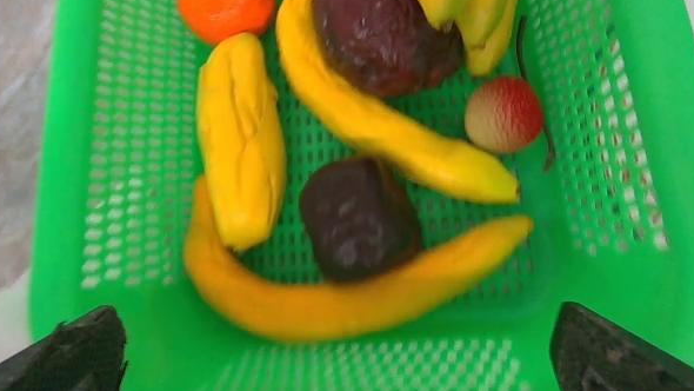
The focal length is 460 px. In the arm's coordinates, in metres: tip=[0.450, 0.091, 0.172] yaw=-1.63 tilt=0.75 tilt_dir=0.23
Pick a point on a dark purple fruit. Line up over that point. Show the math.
Dark purple fruit: at (359, 217)
Spot straight below the gripper: (407, 305)
Gap right in the picture ~ -0.016 m
Gap up in the picture ~ 0.039 m
Picture right, in the arm's axes = (cos(yaw), sin(yaw)) = (cos(-1.63), sin(-1.63)) = (-0.059, -0.998)
Picture up, in the arm's axes = (-sin(yaw), cos(yaw)) = (0.998, -0.059)
Move = gap right * picture right + gap up * picture up = -0.016 * (-0.059, -0.998) + 0.039 * (0.998, -0.059) = (0.040, 0.014) m
New position = tip + move = (0.450, 0.091) + (0.040, 0.014) = (0.490, 0.105) m
Length of the move = sqrt(0.040**2 + 0.014**2) = 0.042 m
Lined up before the move (within 0.02 m)? 0.042 >= 0.02, so no
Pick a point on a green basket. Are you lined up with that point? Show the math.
Green basket: at (641, 114)
Spot straight below the gripper: (407, 305)
Gap right in the picture ~ 0.090 m
Gap up in the picture ~ 0.066 m
Picture right, in the arm's axes = (cos(yaw), sin(yaw)) = (cos(-1.63), sin(-1.63)) = (-0.059, -0.998)
Picture up, in the arm's axes = (-sin(yaw), cos(yaw)) = (0.998, -0.059)
Move = gap right * picture right + gap up * picture up = 0.090 * (-0.059, -0.998) + 0.066 * (0.998, -0.059) = (0.061, -0.094) m
New position = tip + move = (0.450, 0.091) + (0.061, -0.094) = (0.511, -0.003) m
Length of the move = sqrt(0.061**2 + (-0.094)**2) = 0.112 m
Lined up (within 0.02 m)? 0.112 >= 0.02, so no
